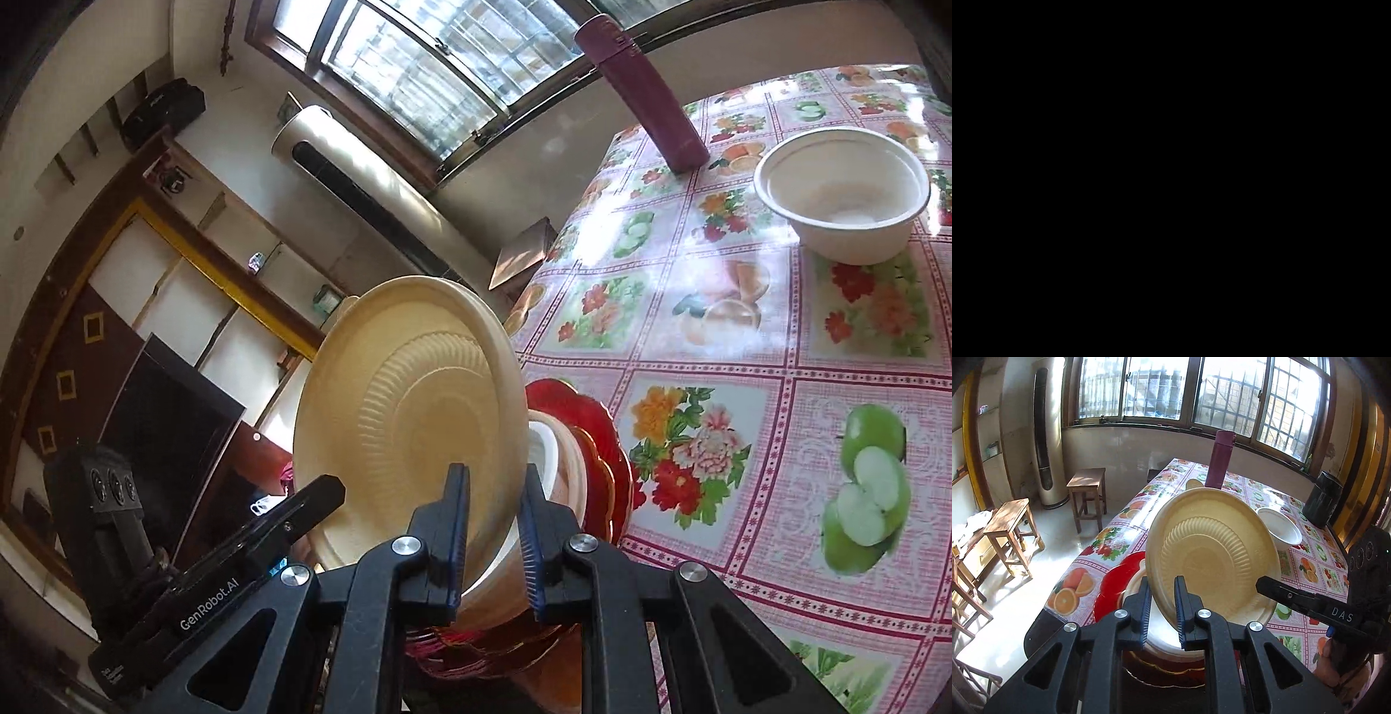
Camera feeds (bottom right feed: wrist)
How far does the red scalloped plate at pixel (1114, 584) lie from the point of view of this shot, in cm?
20.5 cm
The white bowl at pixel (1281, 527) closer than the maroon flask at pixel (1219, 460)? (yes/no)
yes
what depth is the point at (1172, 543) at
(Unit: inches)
6.3 in
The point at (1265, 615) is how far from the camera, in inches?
5.1 in
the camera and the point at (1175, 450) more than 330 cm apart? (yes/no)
no
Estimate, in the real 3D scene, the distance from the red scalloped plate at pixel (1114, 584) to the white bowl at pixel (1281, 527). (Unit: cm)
46.2 cm
